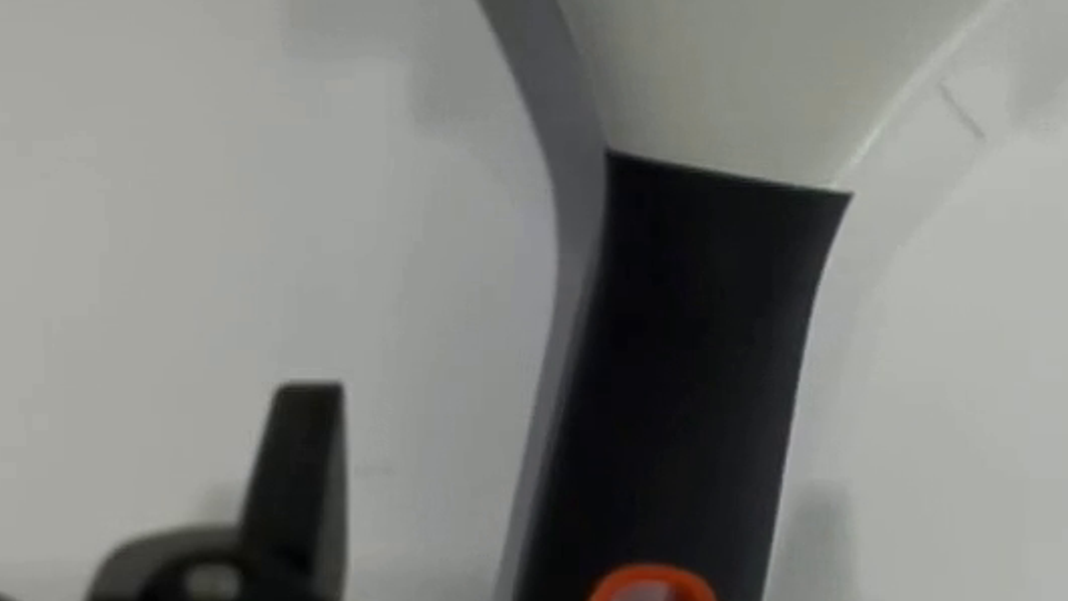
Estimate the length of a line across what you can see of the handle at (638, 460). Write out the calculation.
Real span: about 3.6 cm
Edges: (550, 442), (778, 489)
Span in the image = sqrt((778 - 550)^2 + (489 - 442)^2) = 233 px
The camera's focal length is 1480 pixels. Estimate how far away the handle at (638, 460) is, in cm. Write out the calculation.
Depth = focal length * real span / span in the image = 1480 * 3.6 / 233 = 22.9 cm
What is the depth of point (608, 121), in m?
0.225
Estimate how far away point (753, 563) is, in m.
0.227
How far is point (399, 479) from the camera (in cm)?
24.7
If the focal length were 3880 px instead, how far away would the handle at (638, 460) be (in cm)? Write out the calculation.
Depth = focal length * real span / span in the image = 3880 * 3.6 / 233 = 59.9 cm
